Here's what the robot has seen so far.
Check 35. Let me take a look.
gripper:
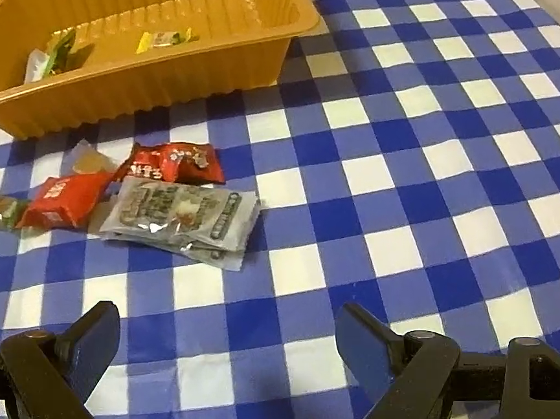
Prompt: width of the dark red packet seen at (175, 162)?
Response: 1.0 inches

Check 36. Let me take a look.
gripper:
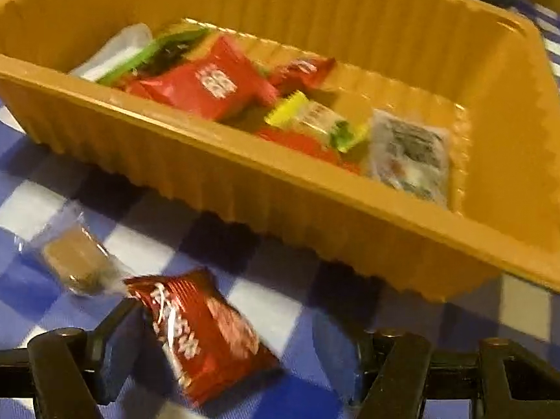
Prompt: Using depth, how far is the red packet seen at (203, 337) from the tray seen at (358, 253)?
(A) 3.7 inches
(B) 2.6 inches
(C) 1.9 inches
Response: B

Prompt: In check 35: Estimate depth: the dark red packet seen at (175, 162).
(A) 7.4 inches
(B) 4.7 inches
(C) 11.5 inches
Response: C

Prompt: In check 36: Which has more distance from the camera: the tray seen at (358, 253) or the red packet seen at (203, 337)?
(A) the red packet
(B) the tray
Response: B

